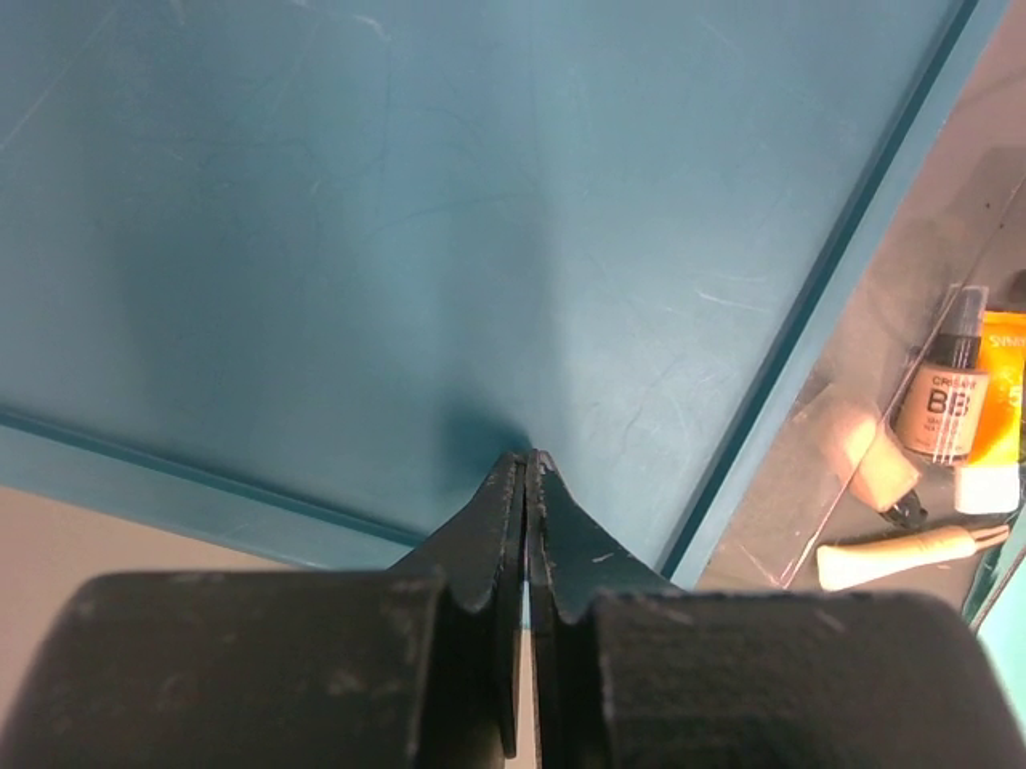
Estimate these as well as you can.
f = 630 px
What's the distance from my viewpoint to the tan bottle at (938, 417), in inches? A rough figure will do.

Estimated at 13in.

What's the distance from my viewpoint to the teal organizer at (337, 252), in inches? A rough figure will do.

Estimated at 5in.

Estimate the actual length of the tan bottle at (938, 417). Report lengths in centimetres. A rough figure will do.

Roughly 9cm.

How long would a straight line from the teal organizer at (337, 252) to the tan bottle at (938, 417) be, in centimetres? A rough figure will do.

That's roughly 33cm.

